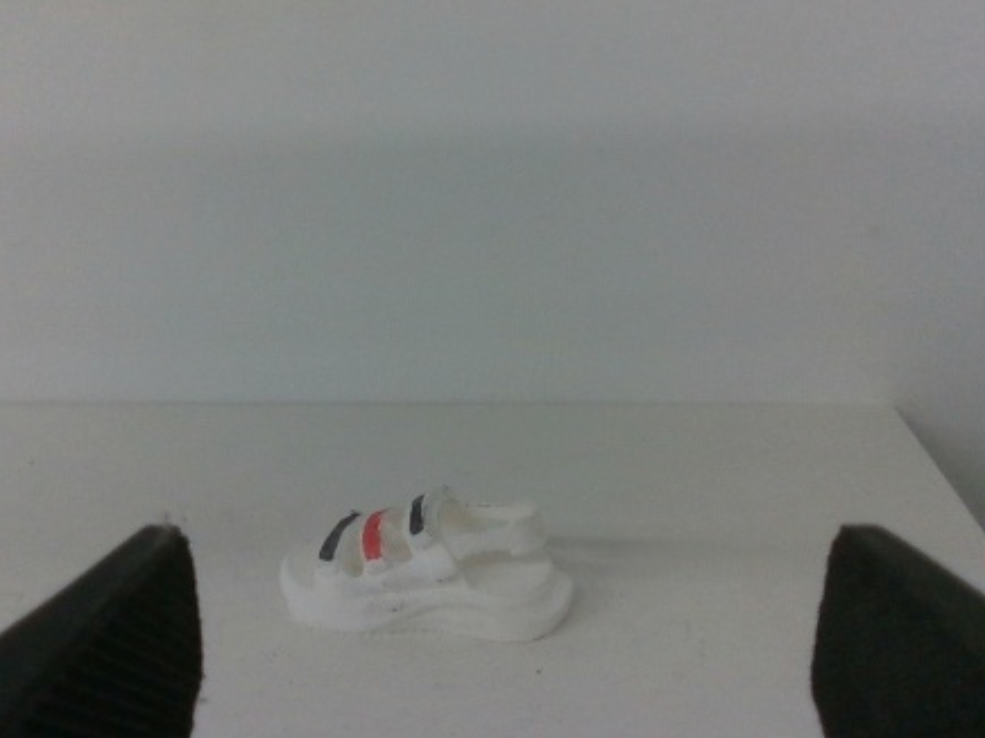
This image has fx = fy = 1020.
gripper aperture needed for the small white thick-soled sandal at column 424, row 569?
Around 0.059 m
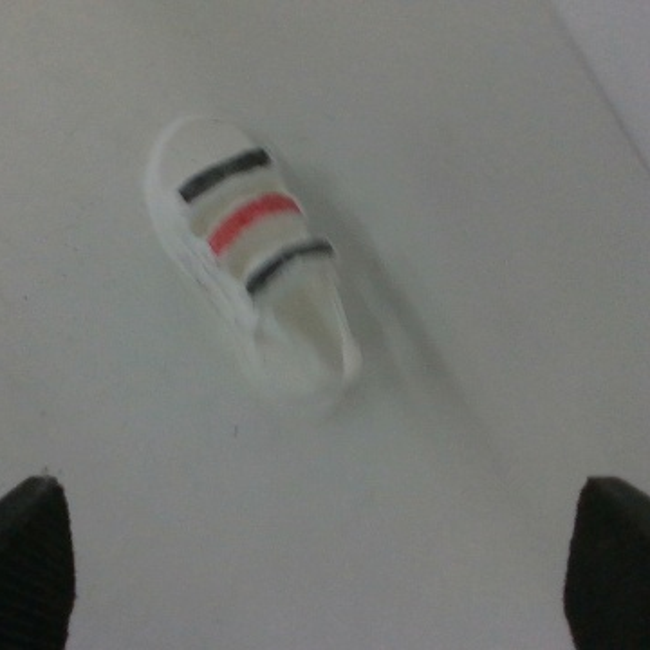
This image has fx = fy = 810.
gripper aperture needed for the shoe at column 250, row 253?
Around 0.049 m
